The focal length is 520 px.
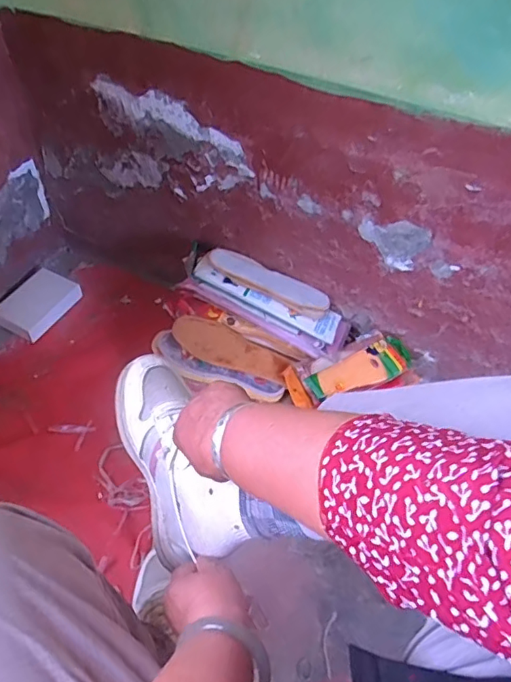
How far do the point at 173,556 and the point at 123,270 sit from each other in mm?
763

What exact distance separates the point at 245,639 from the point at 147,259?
893mm

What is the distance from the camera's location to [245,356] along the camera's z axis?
0.97 meters

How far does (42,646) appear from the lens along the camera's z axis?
35.6cm

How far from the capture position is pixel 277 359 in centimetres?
96.7

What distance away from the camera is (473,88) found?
2.177 feet

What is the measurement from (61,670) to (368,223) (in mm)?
727

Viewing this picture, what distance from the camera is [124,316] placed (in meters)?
1.09

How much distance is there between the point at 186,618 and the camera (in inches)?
17.21

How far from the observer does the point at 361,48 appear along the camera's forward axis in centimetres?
67.9

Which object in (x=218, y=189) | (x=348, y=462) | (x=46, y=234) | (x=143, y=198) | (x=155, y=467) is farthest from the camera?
(x=46, y=234)

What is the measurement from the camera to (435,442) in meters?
0.29

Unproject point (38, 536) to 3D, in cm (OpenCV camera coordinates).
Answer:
(-17.5, 15.7, 42.2)

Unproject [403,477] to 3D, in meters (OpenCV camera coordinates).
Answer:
(0.077, 0.072, 0.275)

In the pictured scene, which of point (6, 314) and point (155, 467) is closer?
point (155, 467)

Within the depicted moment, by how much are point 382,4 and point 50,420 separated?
0.82m

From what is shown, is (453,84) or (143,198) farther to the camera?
(143,198)

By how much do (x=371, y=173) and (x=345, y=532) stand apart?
0.62 metres

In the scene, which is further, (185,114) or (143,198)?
(143,198)

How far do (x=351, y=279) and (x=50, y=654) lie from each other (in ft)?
2.48

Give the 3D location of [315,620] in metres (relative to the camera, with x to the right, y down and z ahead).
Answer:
(0.086, 0.404, 0.762)

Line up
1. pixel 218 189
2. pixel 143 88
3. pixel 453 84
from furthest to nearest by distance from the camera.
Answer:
pixel 218 189, pixel 143 88, pixel 453 84

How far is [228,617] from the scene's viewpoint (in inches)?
16.83
